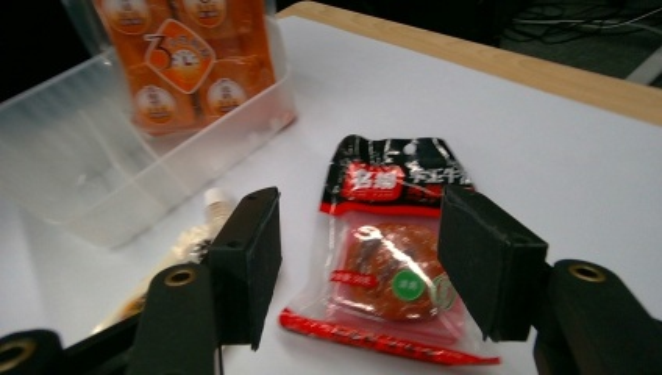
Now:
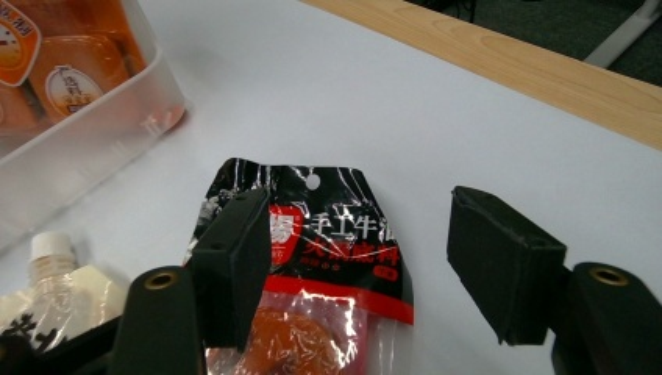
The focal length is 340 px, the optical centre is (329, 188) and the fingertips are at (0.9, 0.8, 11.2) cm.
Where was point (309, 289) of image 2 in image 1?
[417, 212]
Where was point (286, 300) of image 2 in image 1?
[401, 219]
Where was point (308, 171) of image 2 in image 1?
[405, 142]
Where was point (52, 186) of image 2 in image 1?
[205, 165]
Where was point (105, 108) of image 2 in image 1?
[250, 108]
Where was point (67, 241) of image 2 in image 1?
[226, 195]
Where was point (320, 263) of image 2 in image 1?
[420, 198]
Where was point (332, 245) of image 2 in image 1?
[427, 188]
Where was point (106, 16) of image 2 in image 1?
[258, 45]
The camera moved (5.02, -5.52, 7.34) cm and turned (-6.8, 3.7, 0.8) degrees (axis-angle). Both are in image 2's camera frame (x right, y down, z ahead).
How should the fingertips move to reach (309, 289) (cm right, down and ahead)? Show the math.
Match in image 1: (417, 212)
Lens distortion: small
With the camera's turn undone = (417, 212) rotated by (6.8, -3.7, -0.8) degrees = (394, 170)
Shift in y = 170 − 289 = -119 px
Pixels from centre = 170 − 188 = -18 px
Depth = (focal length × move down − pixels from centre × move ahead) / shift = (340 × (-5.52) − (-18) × 7.34) / (-119) = (-1876.8 − (-132.12)) / (-119) = -1744.68 / (-119) = 14.7 cm
Right of the camera = (x − centre x) × depth / focal length = (309 − 329) × 14.7 / 340 = -0.9 cm
Down from the camera = (y − centre y) × depth / focal length = (289 − 188) × 14.7 / 340 = 4.4 cm
Offset = (right, down, depth) − fingertips = (-0.9, 4.4, 14.7) − (0.9, 0.8, 11.2) = (-1.8, 3.6, 3.5) cm
If I closed now, would that point be between the fingertips? no
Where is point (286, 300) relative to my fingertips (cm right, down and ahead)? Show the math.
Match in image 1: (401, 219)
Lens distortion: small
With the camera's turn undone = (401, 219) rotated by (6.8, -3.7, -0.8) degrees = (378, 178)
Shift in y = 178 − 300 = -122 px
Pixels from centre = 178 − 188 = -10 px
Depth = (focal length × move down − pixels from centre × move ahead) / shift = (340 × (-5.52) − (-10) × 7.34) / (-122) = (-1876.8 − (-73.4)) / (-122) = -1803.4 / (-122) = 14.8 cm
Right of the camera = (x − centre x) × depth / focal length = (286 − 329) × 14.8 / 340 = -1.9 cm
Down from the camera = (y − centre y) × depth / focal length = (300 − 188) × 14.8 / 340 = 4.9 cm
Offset = (right, down, depth) − fingertips = (-1.9, 4.9, 14.8) − (0.9, 0.8, 11.2) = (-2.8, 4.1, 3.6) cm
If I closed now, would that point be between the fingertips? no
